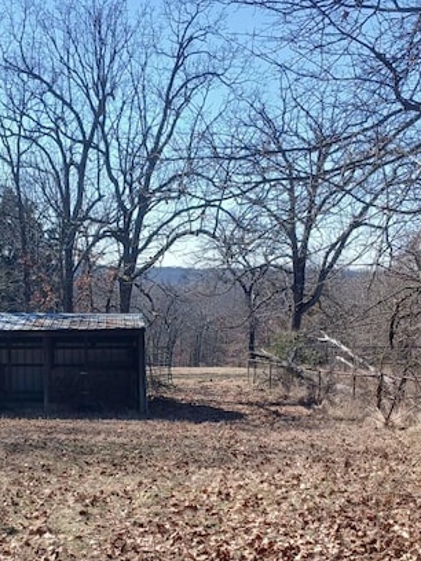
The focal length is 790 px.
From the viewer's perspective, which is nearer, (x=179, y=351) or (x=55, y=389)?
(x=55, y=389)

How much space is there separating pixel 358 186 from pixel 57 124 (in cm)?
3443

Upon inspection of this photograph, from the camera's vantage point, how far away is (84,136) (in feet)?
121

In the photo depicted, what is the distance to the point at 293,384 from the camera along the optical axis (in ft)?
95.7

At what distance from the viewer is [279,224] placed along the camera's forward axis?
4.48 meters

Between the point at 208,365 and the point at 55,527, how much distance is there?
44.5 m

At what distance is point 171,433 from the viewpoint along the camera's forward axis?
1797 cm

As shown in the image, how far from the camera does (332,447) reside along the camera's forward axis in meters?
15.5

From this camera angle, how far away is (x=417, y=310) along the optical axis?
5157 mm

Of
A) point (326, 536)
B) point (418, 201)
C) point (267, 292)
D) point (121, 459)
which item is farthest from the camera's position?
point (267, 292)

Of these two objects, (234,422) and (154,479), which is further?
(234,422)

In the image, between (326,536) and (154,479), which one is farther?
(154,479)

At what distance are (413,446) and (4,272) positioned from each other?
26.9 meters

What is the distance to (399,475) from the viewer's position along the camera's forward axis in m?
12.1

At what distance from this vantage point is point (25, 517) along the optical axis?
9.69 metres

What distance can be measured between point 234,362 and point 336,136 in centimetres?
4912

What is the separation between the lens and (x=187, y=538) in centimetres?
876

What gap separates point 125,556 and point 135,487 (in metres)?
3.53

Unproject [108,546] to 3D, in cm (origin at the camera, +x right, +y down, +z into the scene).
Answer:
(-114, 296, 840)

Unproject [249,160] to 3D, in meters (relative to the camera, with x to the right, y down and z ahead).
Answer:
(0.21, -0.64, 4.40)

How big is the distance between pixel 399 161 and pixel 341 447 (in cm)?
1186

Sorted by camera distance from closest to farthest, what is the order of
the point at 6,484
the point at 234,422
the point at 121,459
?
the point at 6,484 → the point at 121,459 → the point at 234,422

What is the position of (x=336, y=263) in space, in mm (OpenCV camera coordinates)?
(787, -97, 5053)
